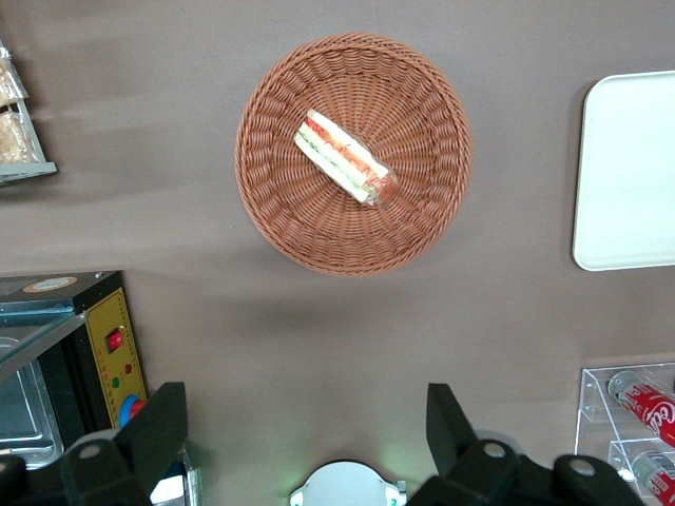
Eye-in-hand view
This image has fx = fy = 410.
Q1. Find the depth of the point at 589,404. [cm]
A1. around 66.6 centimeters

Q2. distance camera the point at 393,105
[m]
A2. around 0.525 meters

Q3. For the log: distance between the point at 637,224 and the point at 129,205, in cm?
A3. around 72.4 centimeters

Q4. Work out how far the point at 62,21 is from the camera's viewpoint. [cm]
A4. around 51.1 centimeters

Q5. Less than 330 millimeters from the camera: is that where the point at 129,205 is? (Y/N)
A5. N

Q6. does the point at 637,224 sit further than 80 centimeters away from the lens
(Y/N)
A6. N

